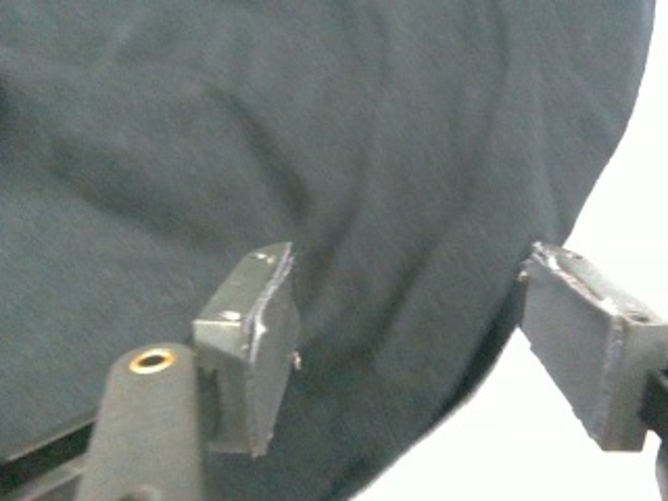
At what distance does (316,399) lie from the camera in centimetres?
11.7

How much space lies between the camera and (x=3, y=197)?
6.87 inches

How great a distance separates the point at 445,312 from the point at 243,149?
0.296 feet

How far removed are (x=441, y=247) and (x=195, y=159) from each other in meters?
0.092

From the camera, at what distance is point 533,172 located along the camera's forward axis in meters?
0.131

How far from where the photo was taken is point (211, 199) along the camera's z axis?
0.507ft

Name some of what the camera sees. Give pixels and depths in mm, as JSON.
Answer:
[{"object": "dark cloth", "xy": [245, 157], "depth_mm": 159}]

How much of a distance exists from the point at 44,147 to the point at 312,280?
0.396ft

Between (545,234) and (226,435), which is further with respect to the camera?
(545,234)

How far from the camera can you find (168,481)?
0.050 meters

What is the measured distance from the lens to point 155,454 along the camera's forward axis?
0.053m

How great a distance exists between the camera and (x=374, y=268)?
0.131 metres

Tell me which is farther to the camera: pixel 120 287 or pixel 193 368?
pixel 120 287

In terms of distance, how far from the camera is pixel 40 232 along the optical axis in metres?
0.164

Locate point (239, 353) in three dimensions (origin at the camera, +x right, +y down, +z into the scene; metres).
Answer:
(-0.014, 0.016, 0.070)

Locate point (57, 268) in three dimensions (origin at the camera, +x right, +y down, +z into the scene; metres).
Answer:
(-0.089, 0.006, 0.154)

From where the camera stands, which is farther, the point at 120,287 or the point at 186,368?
the point at 120,287

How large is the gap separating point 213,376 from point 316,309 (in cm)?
6.0
